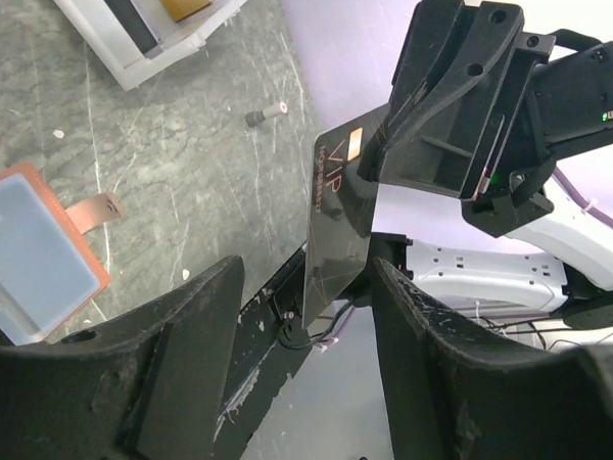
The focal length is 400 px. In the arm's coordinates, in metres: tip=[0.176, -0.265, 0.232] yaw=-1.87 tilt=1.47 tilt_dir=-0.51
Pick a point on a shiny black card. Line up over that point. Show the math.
Shiny black card: pixel (344, 199)
Where the gripper would land: (14, 321)
Gap right in the picture: about 0.008 m
Gap up in the picture: about 0.032 m
Picture right, in the arm's axes = (cos(yaw), sin(yaw)) = (cos(-1.87), sin(-1.87)) = (-0.295, -0.956)
Picture up, in the arm's axes = (-sin(yaw), cos(yaw)) = (0.956, -0.295)
Move = gap right * picture right + gap up * picture up = 0.008 * (-0.295, -0.956) + 0.032 * (0.956, -0.295) = (0.028, -0.017) m
Target = tip + move = (0.176, -0.265) + (0.028, -0.017) = (0.204, -0.282) m
Distance to move = sqrt(0.028^2 + (-0.017)^2) = 0.033 m
Lined up before moving (within 0.02 m)? 0.033 >= 0.02, so no
